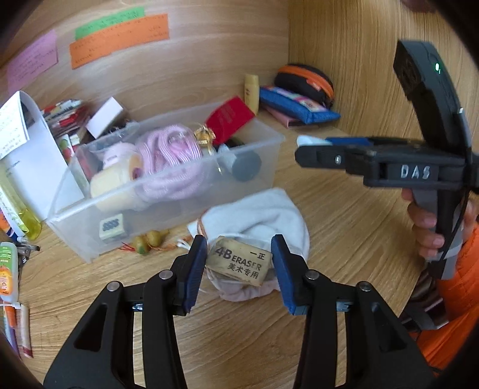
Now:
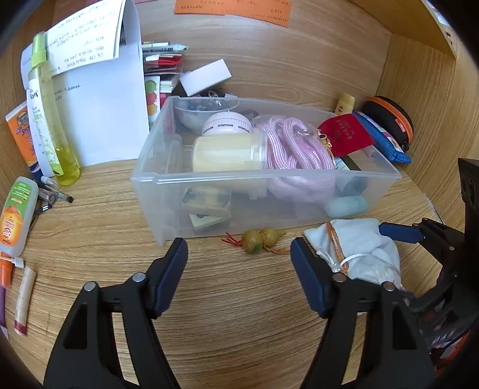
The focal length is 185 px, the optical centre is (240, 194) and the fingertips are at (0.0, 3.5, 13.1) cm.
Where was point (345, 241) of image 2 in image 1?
[210, 228]
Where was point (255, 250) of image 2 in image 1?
[142, 252]
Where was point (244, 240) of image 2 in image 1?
[134, 245]
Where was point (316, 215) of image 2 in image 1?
[198, 207]
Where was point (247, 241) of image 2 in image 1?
[135, 246]
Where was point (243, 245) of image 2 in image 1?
[136, 249]
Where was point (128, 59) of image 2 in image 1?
[40, 132]
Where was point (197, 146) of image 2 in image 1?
[92, 182]
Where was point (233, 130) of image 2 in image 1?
[117, 160]
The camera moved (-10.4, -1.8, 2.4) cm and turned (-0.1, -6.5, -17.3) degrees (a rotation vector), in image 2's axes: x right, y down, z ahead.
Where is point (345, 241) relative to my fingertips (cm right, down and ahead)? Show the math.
Match in image 1: (210, 228)
Lens distortion: too large to triangulate
Estimated depth ≈ 13.4 cm
Right of the camera ≈ 8.9 cm
Down from the camera ≈ 4.0 cm
From the fingertips = (right, down, depth) - fingertips = (8.9, 4.0, 13.4) - (0.0, 3.5, 13.1) = (8.9, 0.5, 0.3) cm
If I closed now, would that point be between the fingertips? no
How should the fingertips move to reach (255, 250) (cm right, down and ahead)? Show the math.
Match in image 1: (142, 252)
Lens distortion: too large to triangulate
Estimated depth ≈ 14.6 cm
Right of the camera ≈ 1.2 cm
Down from the camera ≈ 4.6 cm
From the fingertips = (right, down, depth) - fingertips = (1.2, 4.6, 14.6) - (0.0, 3.5, 13.1) = (1.2, 1.1, 1.5) cm
If I closed now, would that point be between the fingertips? maybe
